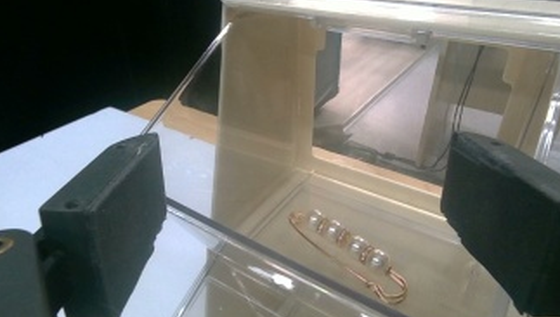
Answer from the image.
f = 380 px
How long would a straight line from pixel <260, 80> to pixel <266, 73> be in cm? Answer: 0.5
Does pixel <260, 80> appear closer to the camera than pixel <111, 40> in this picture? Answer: Yes
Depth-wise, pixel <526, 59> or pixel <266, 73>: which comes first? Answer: pixel <526, 59>
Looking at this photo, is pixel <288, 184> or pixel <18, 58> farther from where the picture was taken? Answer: pixel <18, 58>
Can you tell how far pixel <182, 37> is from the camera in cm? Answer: 141.8
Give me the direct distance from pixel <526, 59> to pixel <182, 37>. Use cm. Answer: 139.9
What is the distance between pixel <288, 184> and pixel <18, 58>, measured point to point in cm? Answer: 105.2
